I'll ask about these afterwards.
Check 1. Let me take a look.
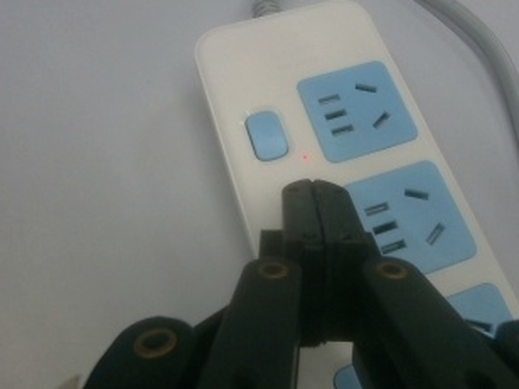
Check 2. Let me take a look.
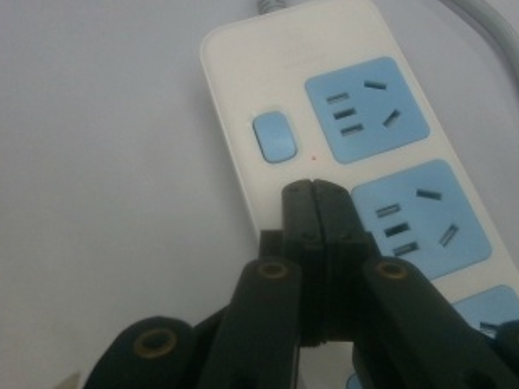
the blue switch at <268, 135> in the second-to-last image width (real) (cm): 1
